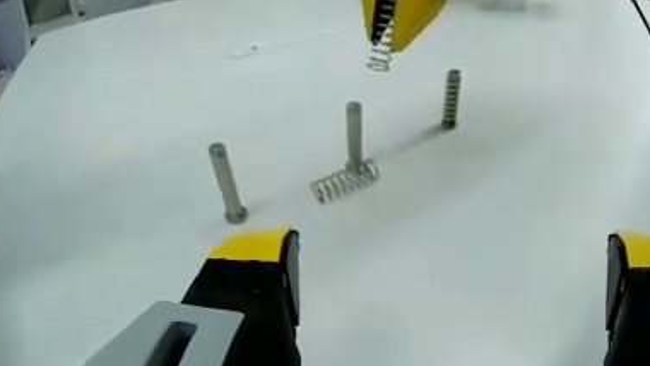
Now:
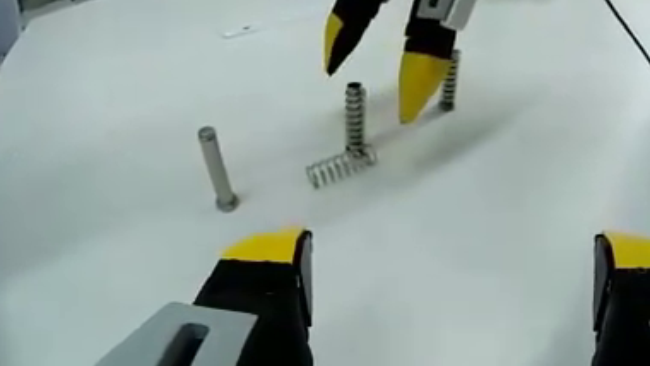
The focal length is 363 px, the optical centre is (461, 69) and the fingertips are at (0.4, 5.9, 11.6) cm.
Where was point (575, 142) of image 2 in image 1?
[581, 155]
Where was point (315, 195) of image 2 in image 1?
[320, 209]
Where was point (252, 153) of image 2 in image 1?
[260, 169]
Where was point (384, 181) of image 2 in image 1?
[388, 196]
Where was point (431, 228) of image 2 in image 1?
[432, 240]
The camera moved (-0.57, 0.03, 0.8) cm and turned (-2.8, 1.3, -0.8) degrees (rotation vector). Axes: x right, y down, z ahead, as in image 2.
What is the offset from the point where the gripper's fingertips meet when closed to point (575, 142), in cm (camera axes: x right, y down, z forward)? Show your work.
Match in image 1: (581, 155)
Lens distortion: too large to triangulate
Depth by eye ≈ 31.8 cm
Right of the camera ≈ 10.5 cm
Down from the camera ≈ 6.7 cm
From the fingertips = (right, down, depth) - fingertips = (10.5, 6.7, 31.8) - (0.4, 5.9, 11.6) = (10.1, 0.8, 20.2) cm
Would closing now pinch that exact spot? no
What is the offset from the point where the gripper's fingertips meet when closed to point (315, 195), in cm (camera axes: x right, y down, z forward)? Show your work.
Match in image 1: (320, 209)
Lens distortion: too large to triangulate
Depth by eye ≈ 21.9 cm
Right of the camera ≈ -9.8 cm
Down from the camera ≈ 8.5 cm
From the fingertips = (right, down, depth) - fingertips = (-9.8, 8.5, 21.9) - (0.4, 5.9, 11.6) = (-10.2, 2.6, 10.3) cm
Would closing now pinch that exact spot? no
